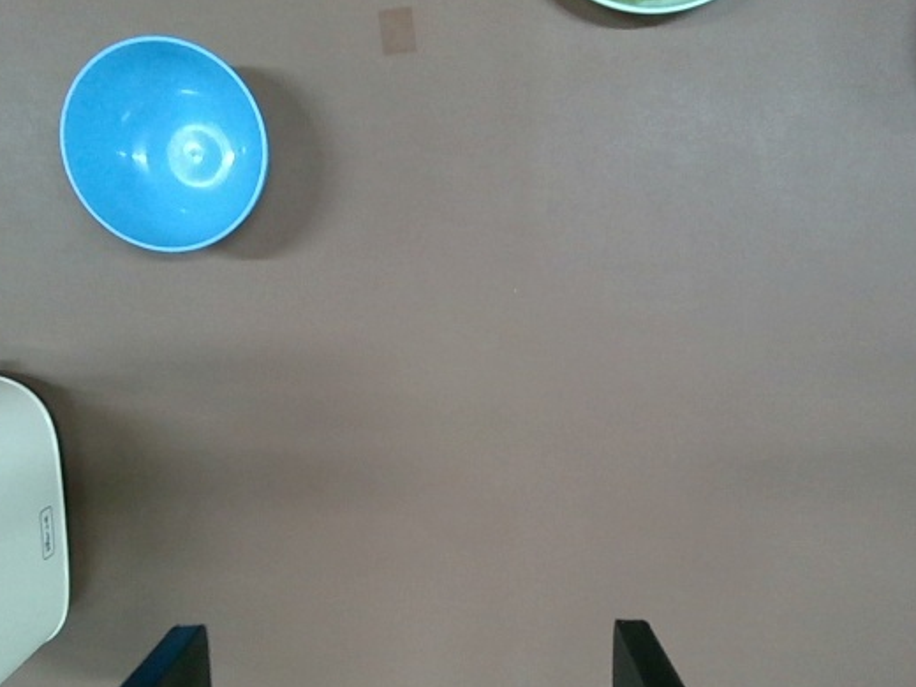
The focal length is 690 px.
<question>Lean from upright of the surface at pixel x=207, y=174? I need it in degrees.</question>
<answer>82°.</answer>
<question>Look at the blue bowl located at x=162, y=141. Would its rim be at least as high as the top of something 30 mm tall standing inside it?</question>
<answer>Yes.</answer>
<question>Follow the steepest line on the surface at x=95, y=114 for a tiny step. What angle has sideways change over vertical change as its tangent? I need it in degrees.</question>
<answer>32°.</answer>
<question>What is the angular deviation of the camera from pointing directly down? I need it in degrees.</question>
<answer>9°.</answer>
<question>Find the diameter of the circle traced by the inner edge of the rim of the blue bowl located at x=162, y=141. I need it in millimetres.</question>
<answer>123 mm.</answer>
